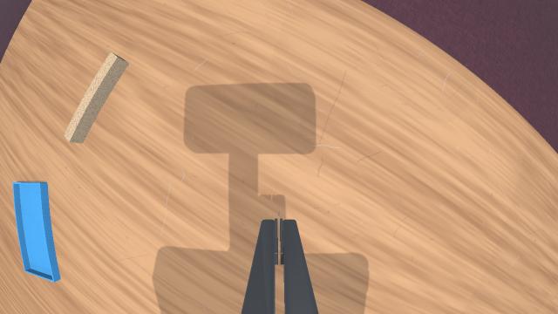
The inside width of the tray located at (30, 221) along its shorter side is 5.1 cm.
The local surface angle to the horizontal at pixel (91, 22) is 0°.
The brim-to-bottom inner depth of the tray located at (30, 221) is 0.8 cm.
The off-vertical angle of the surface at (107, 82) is 1°.
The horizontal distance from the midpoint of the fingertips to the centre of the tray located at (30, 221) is 24.3 cm.
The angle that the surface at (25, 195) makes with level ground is 0°.
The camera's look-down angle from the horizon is 85°.
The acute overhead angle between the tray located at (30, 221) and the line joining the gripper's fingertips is 88°.
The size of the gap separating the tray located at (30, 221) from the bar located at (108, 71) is 5.8 cm.
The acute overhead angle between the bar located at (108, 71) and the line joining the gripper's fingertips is 53°.
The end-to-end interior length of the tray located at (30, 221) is 8.9 cm.
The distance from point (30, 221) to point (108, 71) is 17.3 cm.
